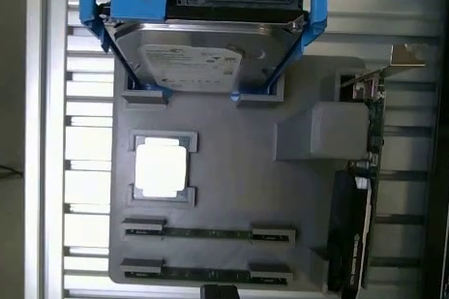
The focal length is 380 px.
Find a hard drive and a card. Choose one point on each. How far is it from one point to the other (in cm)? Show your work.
Hard drive: at (205, 49), depth ≈ 21.2 cm
Card: at (354, 226), depth ≈ 26.1 cm
Difference across the image ≈ 14.8 cm
Depth difference = 26.1 − 21.2 = 4.9 cm
Straight-line distance = √(difference across the image² + depth difference²) = √(14.8² + 4.9²) = 15.6 cm
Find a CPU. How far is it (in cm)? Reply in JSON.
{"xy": [161, 167], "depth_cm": 32.0}
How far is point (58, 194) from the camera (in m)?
0.35
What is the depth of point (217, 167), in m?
0.33
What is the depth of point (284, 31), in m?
0.19
